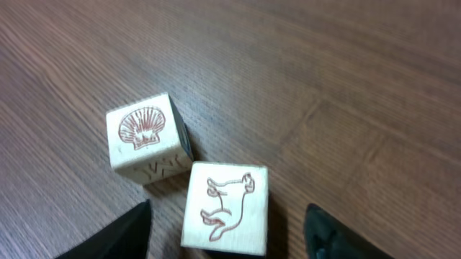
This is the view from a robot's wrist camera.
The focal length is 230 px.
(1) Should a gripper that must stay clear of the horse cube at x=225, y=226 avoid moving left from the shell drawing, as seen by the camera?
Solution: No.
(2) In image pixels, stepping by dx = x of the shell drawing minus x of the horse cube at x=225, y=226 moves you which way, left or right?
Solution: Left.
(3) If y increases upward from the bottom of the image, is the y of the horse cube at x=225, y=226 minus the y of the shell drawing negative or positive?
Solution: Negative.
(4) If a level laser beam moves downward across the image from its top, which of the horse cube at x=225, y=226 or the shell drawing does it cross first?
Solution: The shell drawing.
